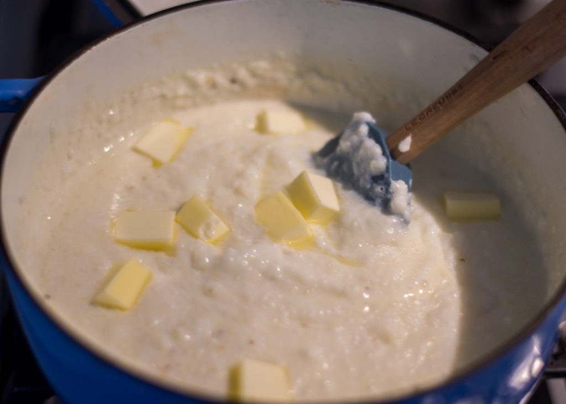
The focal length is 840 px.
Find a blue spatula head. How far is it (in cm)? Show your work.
Pixel: (367, 165)
Opposite edges: (339, 135), (407, 219)
Apparent size = √((407 - 339)² + (219 - 135)²) = 108 px
Actual size ≈ 5.4 cm
Depth = focal length × actual size / apparent size = 840 × 5.4 / 108 = 42.0 cm
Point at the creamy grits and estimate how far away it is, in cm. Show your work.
Pixel: (273, 287)
Opposite edges: (24, 227), (539, 303)
Apparent size = √((539 - 24)² + (303 - 227)²) = 521 px
Actual size ≈ 24.3 cm
Depth = focal length × actual size / apparent size = 840 × 24.3 / 521 = 39.2 cm
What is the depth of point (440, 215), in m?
0.43
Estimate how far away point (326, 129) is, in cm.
47.9
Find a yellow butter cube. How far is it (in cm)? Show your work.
Pixel: (260, 382)
Opposite edges: (230, 378), (289, 387)
Apparent size = √((289 - 230)² + (387 - 378)²) = 60 px
Actual size ≈ 2.4 cm
Depth = focal length × actual size / apparent size = 840 × 2.4 / 60 = 33.6 cm
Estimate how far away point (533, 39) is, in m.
0.36
